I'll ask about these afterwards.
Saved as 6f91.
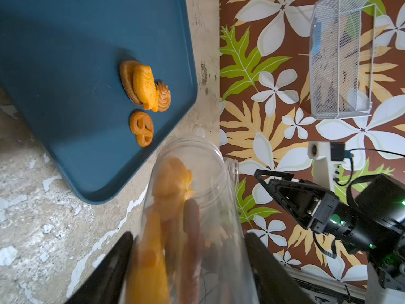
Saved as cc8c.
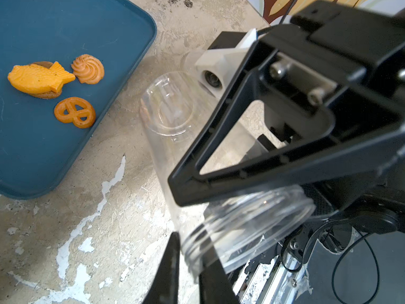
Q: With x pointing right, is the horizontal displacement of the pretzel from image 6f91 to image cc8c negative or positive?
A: Negative.
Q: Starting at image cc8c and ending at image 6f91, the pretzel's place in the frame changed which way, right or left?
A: Right.
